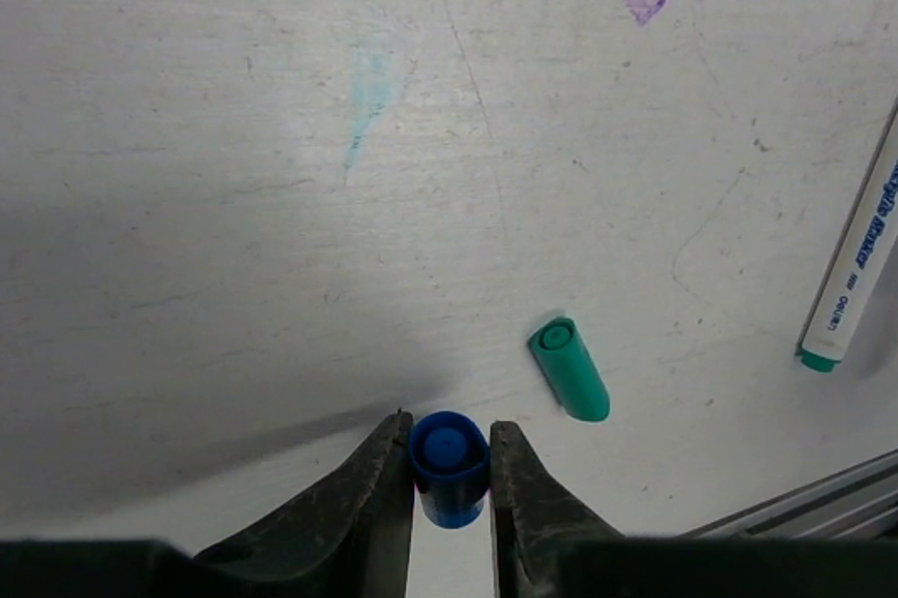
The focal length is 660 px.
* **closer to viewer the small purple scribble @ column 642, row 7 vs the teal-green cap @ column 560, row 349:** The small purple scribble.
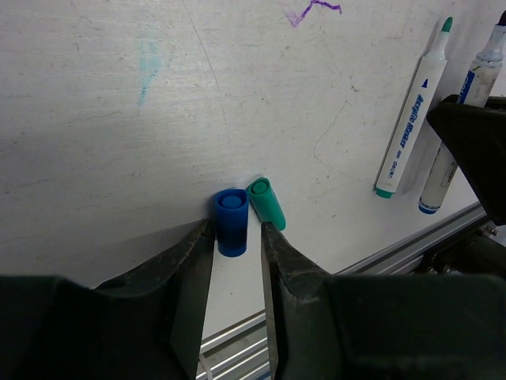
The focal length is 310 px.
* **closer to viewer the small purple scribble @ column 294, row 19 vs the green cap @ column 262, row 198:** The small purple scribble.
